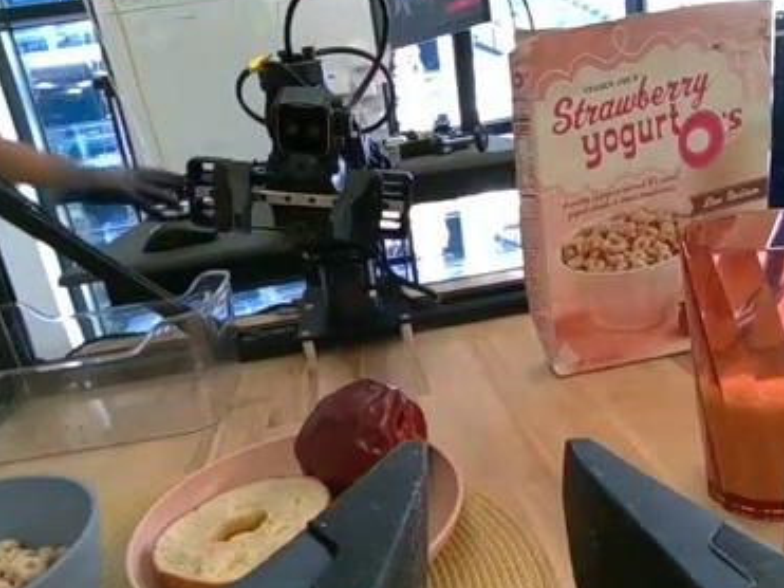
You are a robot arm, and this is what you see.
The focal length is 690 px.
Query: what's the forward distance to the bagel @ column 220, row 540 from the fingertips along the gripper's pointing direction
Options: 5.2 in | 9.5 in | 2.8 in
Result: 9.5 in
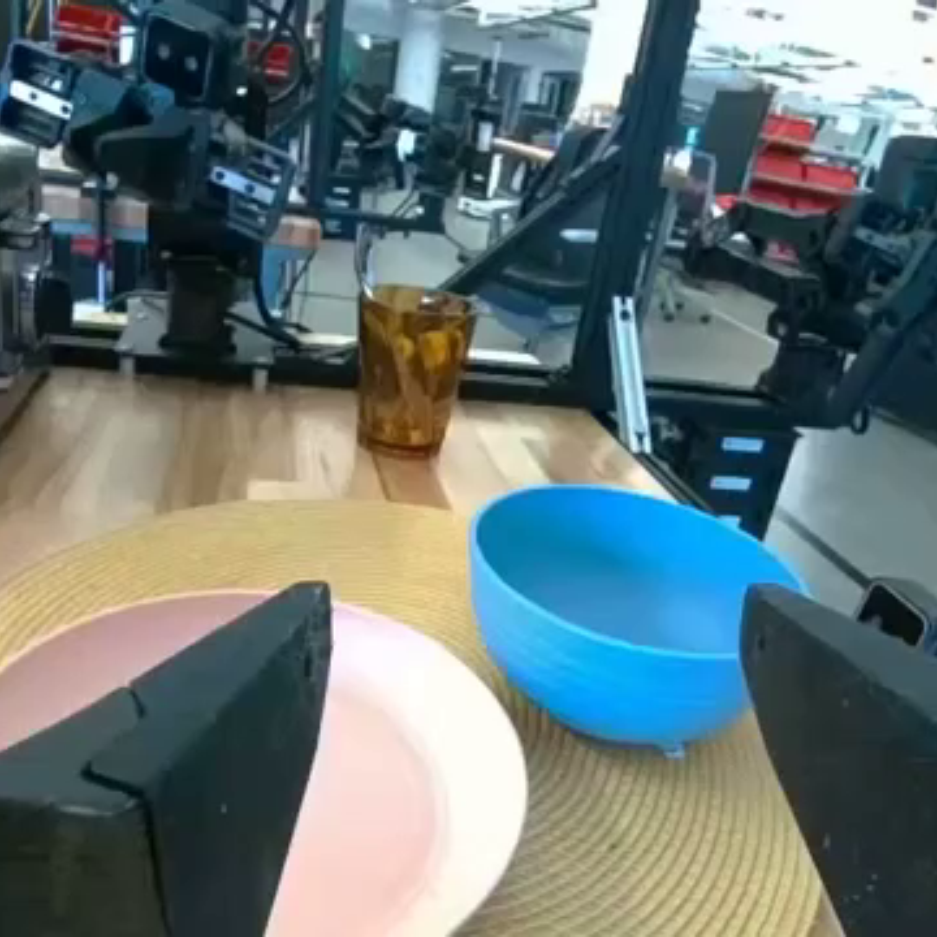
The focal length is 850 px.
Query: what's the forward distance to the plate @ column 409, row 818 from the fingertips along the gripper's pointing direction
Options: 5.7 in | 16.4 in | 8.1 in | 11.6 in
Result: 5.7 in
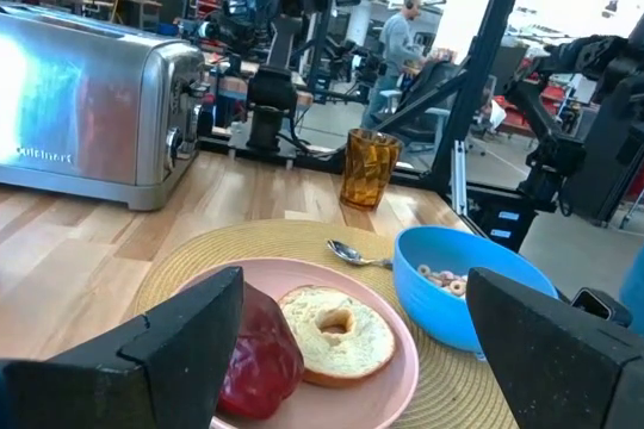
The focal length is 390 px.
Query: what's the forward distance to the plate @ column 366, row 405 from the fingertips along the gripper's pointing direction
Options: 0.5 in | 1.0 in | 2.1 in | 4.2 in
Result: 4.2 in
